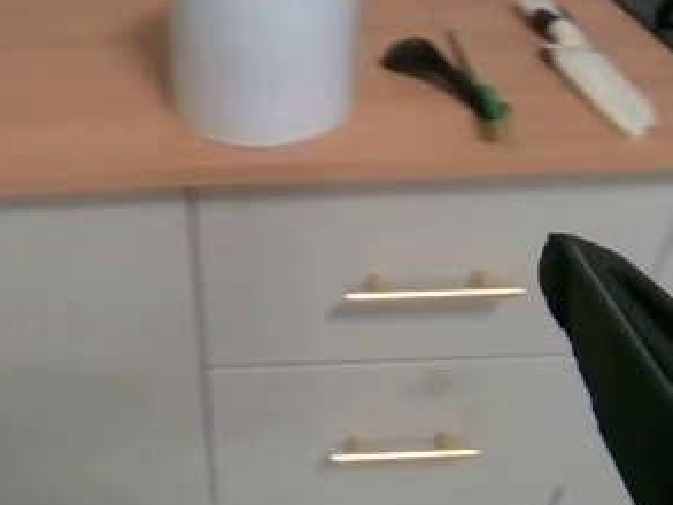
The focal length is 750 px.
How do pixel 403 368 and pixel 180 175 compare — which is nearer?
pixel 180 175

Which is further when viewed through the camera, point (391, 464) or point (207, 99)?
point (391, 464)

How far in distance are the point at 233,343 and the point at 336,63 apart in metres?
0.261

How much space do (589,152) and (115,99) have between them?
14.21 inches

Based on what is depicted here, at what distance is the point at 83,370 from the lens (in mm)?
659

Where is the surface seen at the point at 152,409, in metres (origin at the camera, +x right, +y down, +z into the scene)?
(-0.178, 0.153, 0.703)

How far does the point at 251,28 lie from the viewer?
491mm

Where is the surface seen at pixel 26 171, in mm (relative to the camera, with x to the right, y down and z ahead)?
(-219, -58, 503)

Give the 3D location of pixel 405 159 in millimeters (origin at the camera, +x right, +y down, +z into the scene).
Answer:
(46, -65, 548)

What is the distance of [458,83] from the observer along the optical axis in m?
0.612

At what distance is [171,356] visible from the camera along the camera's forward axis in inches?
26.00

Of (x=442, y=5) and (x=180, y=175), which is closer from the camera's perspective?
(x=180, y=175)

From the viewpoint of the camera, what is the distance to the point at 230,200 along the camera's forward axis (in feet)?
1.842

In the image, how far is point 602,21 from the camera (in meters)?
0.755

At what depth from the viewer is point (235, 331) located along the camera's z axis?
649 mm

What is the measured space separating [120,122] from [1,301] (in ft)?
0.611

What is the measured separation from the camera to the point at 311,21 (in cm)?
50.5

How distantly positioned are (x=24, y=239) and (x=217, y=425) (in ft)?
0.911

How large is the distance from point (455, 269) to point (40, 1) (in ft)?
1.738

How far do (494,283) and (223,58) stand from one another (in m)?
0.298

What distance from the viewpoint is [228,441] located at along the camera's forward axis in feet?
2.439
